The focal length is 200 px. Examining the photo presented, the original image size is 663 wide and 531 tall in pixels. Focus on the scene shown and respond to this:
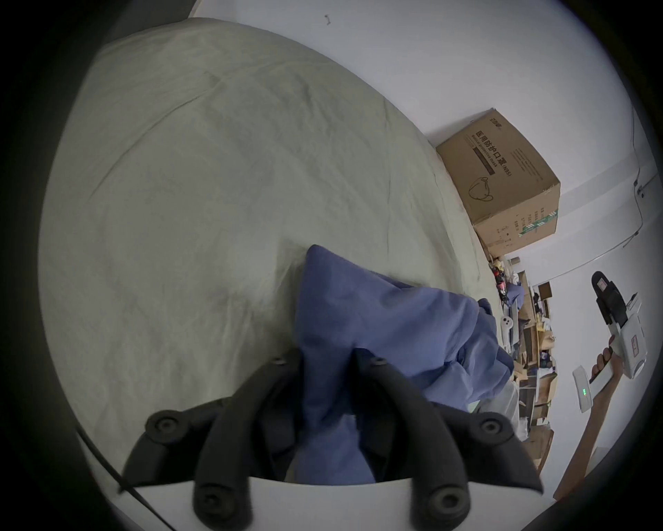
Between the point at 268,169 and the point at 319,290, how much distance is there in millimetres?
103

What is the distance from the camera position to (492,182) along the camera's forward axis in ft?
2.126

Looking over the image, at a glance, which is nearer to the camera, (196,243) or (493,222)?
(196,243)

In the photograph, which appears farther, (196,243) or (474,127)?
(474,127)

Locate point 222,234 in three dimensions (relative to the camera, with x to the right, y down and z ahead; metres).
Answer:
(-0.064, -0.019, 0.102)

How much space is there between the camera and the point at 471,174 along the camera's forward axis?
2.452 feet

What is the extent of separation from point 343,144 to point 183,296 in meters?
0.243

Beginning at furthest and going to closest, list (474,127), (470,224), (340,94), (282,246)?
1. (474,127)
2. (470,224)
3. (340,94)
4. (282,246)

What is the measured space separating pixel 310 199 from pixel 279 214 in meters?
0.035

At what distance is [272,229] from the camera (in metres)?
0.125

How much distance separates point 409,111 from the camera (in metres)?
0.772

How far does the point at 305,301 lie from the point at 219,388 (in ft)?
0.222

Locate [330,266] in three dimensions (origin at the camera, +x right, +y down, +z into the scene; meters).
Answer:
(-0.001, 0.000, 0.115)

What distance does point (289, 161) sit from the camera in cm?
15.5

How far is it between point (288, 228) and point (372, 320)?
8.4cm

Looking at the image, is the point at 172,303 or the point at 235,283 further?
the point at 235,283

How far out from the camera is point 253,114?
14.9cm

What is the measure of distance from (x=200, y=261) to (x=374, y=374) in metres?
0.104

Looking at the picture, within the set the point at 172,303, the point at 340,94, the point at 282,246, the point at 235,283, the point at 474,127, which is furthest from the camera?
the point at 474,127

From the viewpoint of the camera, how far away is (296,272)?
12.5cm

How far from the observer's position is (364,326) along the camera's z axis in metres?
0.117

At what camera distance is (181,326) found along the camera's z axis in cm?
7.4

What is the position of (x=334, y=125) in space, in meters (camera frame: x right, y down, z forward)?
(0.003, -0.199, 0.231)
